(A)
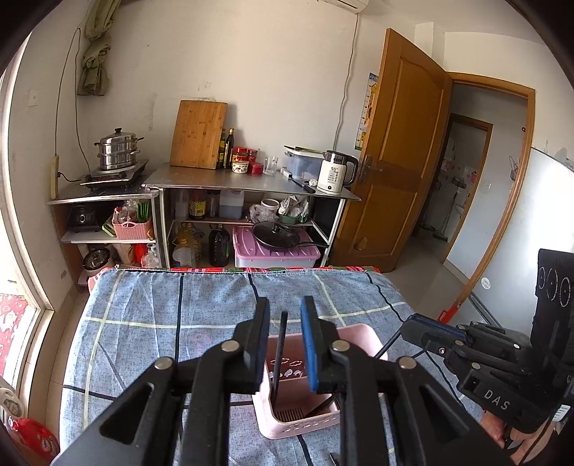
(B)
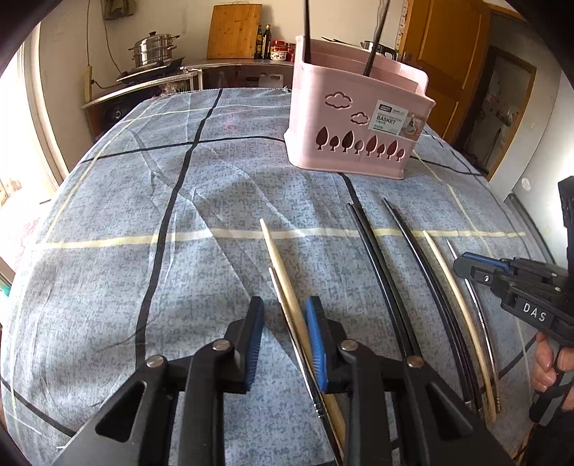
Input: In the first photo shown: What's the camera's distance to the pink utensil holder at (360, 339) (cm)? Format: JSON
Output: {"result_cm": 27}
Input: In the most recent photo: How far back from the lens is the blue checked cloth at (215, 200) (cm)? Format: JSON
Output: {"result_cm": 17}
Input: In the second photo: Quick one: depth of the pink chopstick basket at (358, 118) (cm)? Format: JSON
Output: {"result_cm": 18}
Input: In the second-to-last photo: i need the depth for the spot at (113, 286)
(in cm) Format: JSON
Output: {"result_cm": 38}
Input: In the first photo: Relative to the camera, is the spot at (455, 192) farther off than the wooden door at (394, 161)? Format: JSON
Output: {"result": true}
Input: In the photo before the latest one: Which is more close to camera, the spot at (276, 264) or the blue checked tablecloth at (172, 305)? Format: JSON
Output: {"result": "blue checked tablecloth at (172, 305)"}
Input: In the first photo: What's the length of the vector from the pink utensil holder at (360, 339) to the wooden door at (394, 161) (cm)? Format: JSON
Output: {"result_cm": 144}
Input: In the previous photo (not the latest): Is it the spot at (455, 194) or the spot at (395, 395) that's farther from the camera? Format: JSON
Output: {"result": "spot at (455, 194)"}
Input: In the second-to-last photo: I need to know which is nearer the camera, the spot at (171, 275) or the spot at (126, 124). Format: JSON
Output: {"result": "spot at (171, 275)"}
